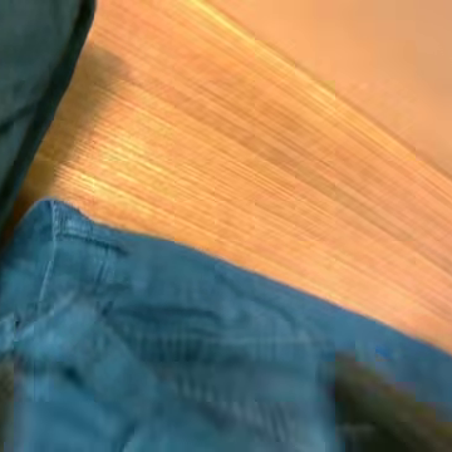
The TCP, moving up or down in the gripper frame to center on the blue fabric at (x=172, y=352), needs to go 10.3 cm down.
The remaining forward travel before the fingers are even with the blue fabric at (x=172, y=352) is 11.6 cm.
